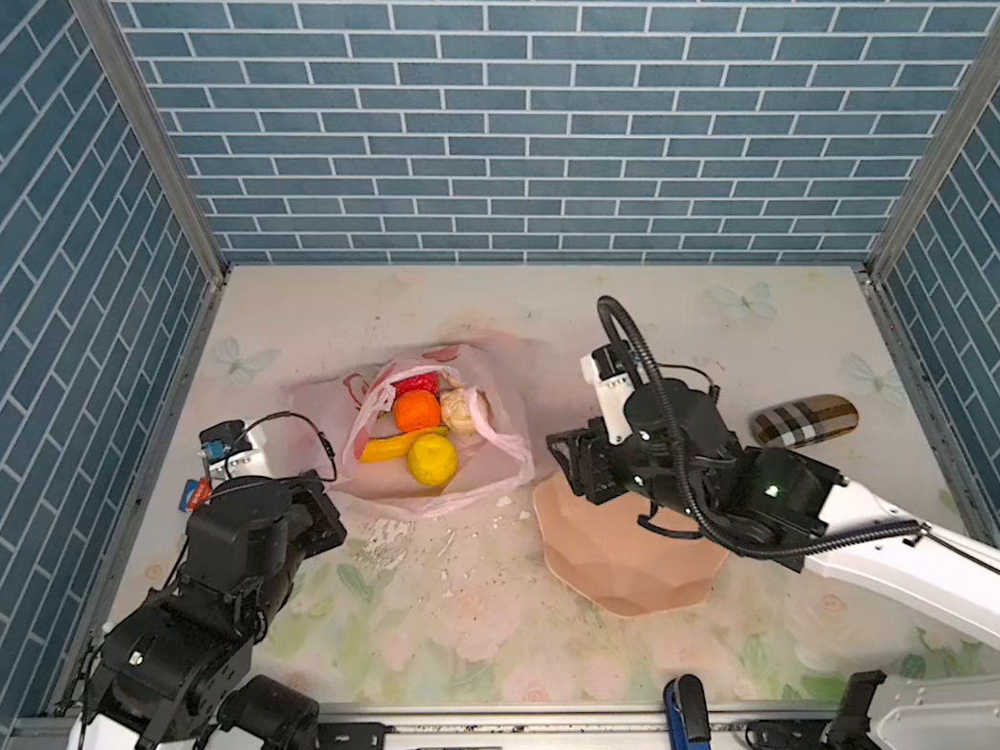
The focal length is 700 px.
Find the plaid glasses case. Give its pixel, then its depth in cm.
(802, 420), 99.2 cm
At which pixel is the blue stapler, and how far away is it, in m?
(688, 702), 0.751 m
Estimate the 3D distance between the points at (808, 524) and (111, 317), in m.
0.91
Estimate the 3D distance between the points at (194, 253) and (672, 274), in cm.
83.6
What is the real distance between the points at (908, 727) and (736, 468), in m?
0.28
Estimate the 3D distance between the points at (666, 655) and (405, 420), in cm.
45.1
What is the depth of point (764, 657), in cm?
82.9
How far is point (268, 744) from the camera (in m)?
0.63
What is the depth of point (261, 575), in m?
0.52
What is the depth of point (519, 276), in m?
1.24
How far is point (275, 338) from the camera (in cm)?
112.8
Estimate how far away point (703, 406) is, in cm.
54.2
